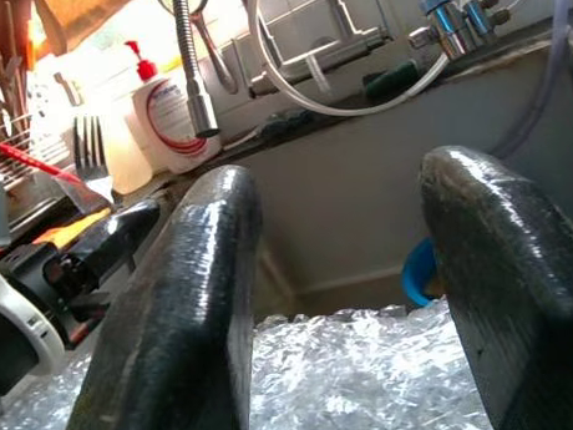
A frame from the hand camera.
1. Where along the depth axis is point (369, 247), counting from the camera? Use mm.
Roughly 639 mm
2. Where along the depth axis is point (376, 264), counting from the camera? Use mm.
Roughly 647 mm
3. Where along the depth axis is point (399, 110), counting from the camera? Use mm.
Roughly 548 mm
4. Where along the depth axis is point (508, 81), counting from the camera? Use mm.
Roughly 498 mm
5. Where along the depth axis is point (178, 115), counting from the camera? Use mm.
Roughly 667 mm
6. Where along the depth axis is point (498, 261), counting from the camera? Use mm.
Roughly 65 mm
